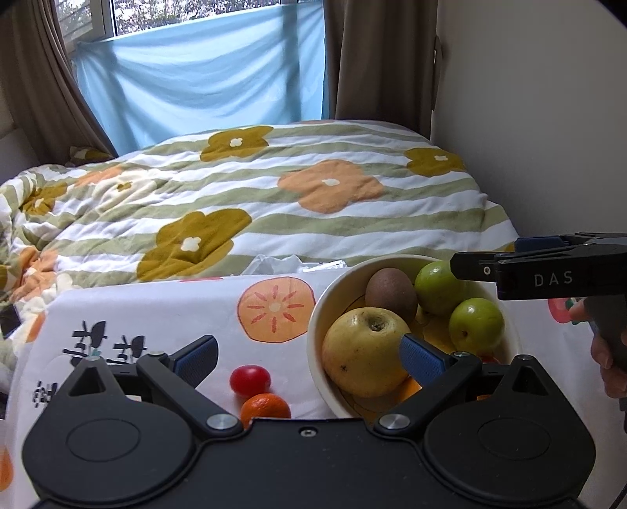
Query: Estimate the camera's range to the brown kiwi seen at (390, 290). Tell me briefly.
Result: 262 millimetres from the camera.
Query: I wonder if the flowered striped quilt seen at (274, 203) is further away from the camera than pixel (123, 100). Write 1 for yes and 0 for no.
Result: 0
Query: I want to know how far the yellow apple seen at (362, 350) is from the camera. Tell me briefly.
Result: It's about 198 millimetres away.
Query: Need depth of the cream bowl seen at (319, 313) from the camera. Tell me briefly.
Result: Depth: 254 millimetres.
